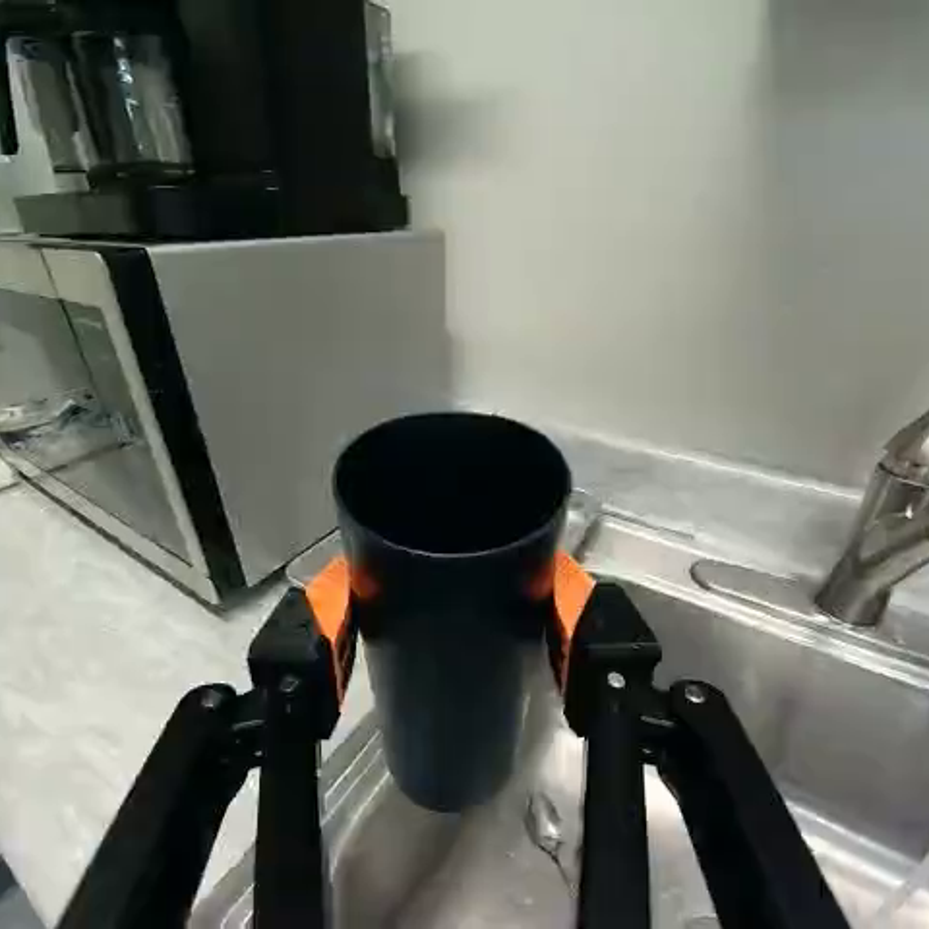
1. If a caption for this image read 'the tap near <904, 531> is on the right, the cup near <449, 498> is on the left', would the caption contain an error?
no
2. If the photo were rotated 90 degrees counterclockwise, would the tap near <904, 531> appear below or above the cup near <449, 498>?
above
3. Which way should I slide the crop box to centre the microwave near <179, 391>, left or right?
left
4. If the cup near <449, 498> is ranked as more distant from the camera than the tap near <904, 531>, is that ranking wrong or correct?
wrong
